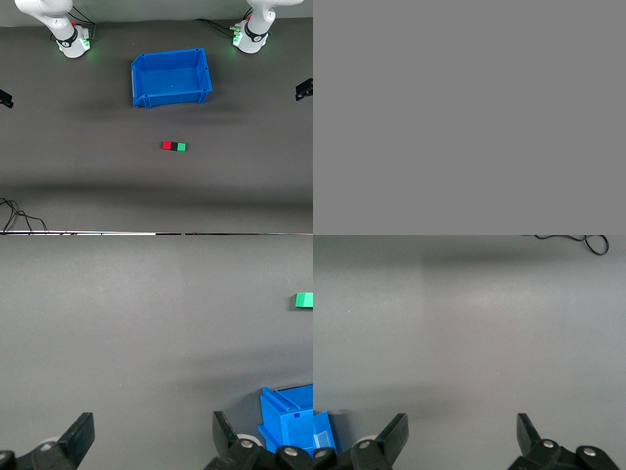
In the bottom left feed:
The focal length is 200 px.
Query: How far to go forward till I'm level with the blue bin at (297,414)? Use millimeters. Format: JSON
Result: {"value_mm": 265}
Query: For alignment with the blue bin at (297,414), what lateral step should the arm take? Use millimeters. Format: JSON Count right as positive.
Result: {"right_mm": 291}
